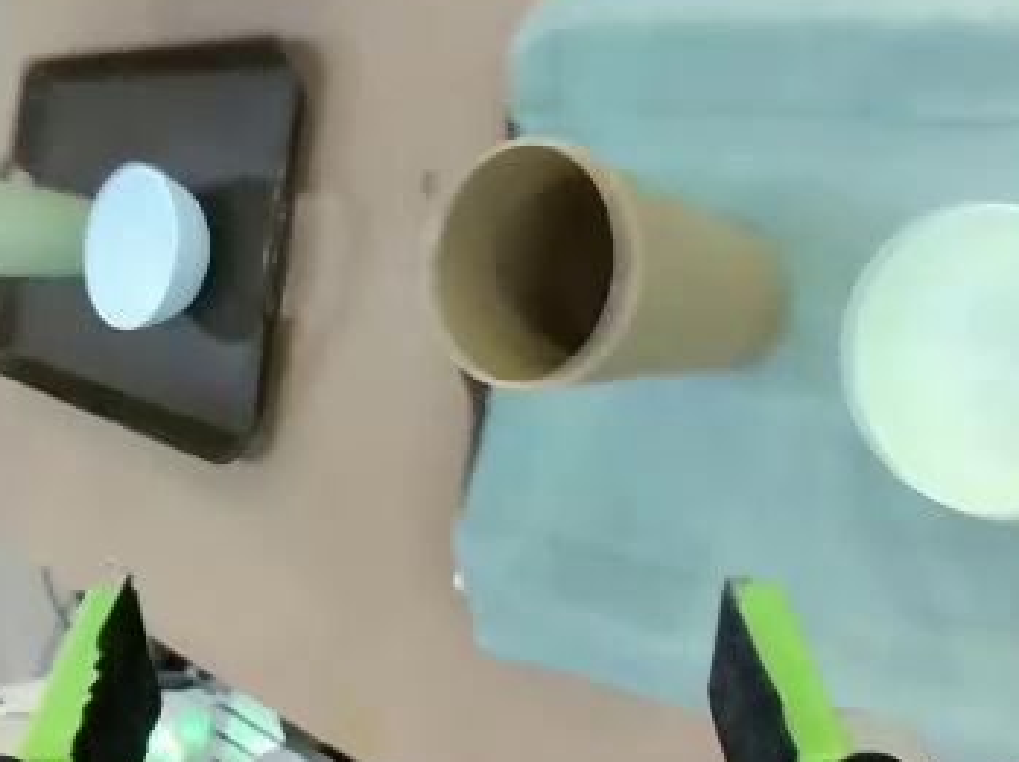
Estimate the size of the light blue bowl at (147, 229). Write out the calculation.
Real size ≈ 10.9 cm
Edge pixels: (145, 164), (145, 325)
Apparent size = 325 − 164 = 161 px
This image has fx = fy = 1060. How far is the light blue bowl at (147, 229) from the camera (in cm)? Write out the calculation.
Depth = focal length × real size / apparent size = 1060 × 10.9 / 161 = 71.8 cm
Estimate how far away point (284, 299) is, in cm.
68.9
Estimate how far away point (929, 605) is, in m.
0.399
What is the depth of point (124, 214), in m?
0.719
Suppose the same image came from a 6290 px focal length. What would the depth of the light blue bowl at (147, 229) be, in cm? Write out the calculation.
Depth = focal length × real size / apparent size = 6290 × 10.9 / 161 = 425.8 cm
